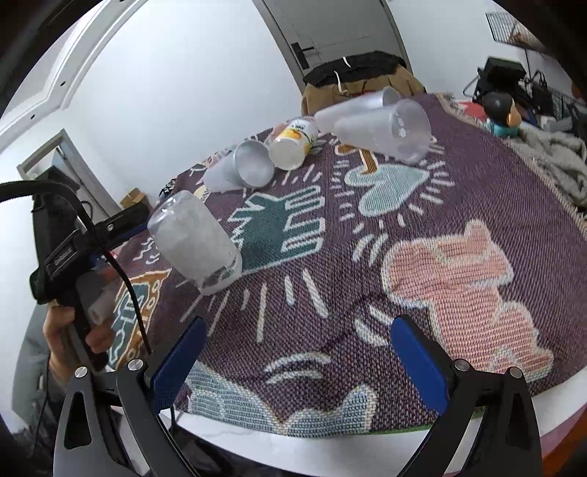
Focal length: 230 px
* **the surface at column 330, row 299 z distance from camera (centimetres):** 18
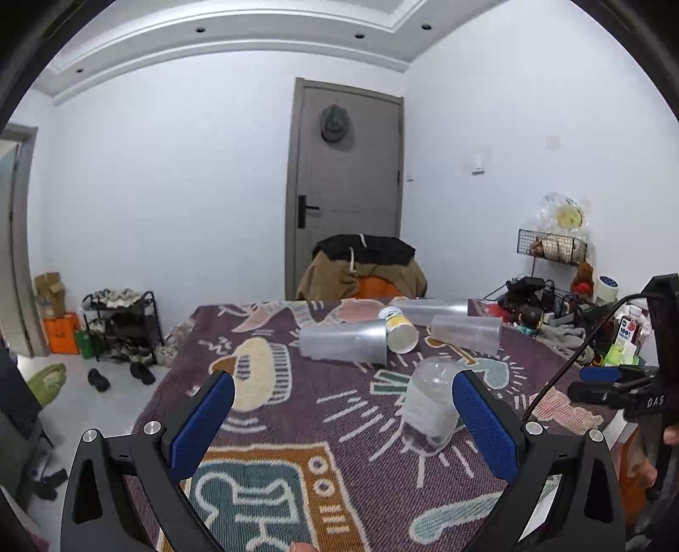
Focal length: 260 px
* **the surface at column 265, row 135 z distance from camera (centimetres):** 152
